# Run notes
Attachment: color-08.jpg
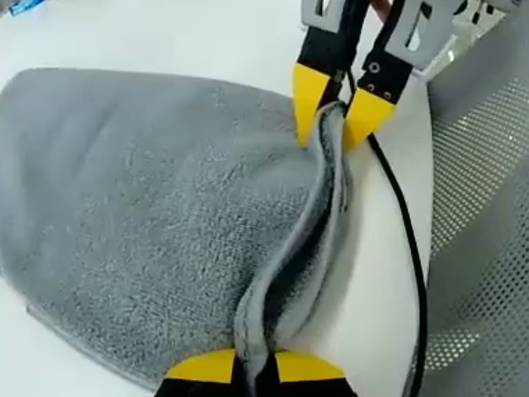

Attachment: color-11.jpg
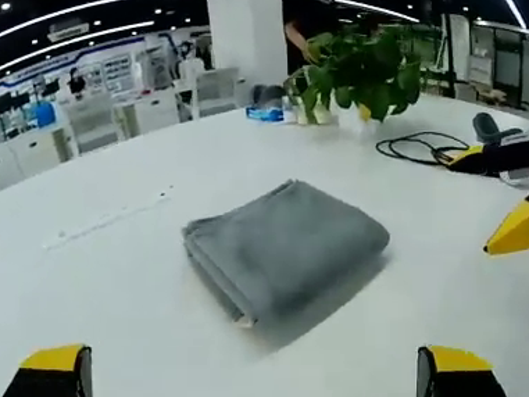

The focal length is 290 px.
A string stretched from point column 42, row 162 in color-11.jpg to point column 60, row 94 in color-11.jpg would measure 1.090 metres.
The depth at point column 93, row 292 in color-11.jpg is 0.294 metres.
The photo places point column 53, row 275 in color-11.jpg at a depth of 0.324 metres.
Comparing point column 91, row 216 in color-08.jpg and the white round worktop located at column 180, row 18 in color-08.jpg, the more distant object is the white round worktop located at column 180, row 18 in color-08.jpg.
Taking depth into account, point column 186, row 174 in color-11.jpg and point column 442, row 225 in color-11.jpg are 0.481 metres apart.
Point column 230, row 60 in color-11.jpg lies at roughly 3.494 metres from the camera.
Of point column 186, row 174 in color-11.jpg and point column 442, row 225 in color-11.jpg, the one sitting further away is point column 186, row 174 in color-11.jpg.
